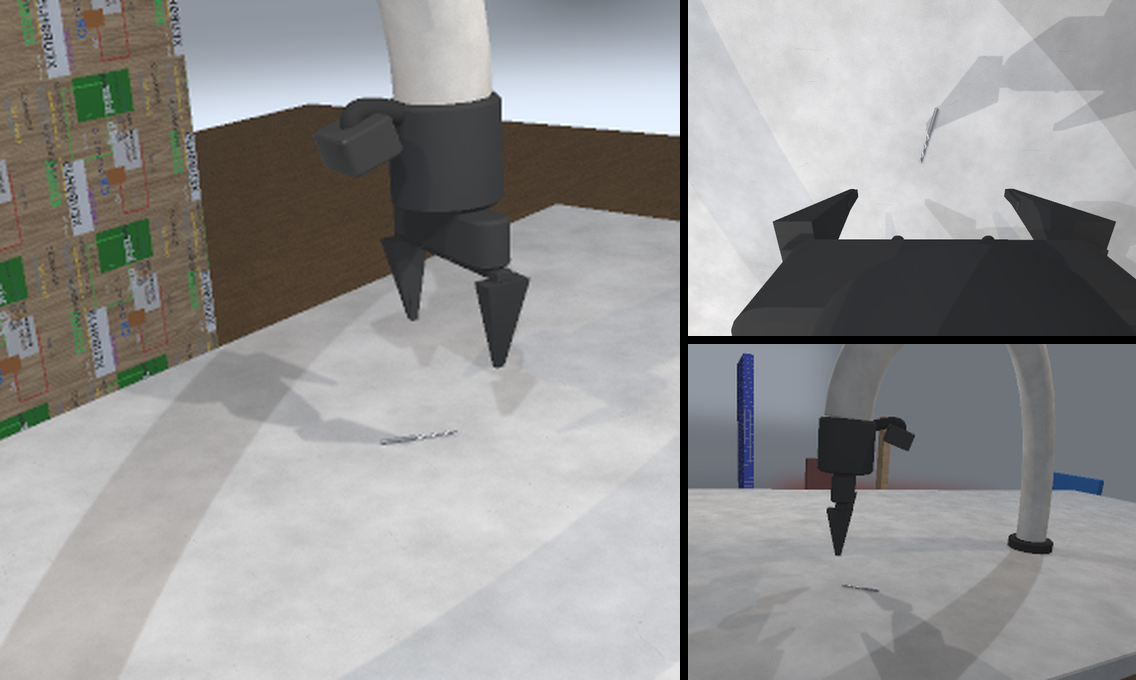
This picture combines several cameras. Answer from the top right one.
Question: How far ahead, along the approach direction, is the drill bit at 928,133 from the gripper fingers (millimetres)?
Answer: 61

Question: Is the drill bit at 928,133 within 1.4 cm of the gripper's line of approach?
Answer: no

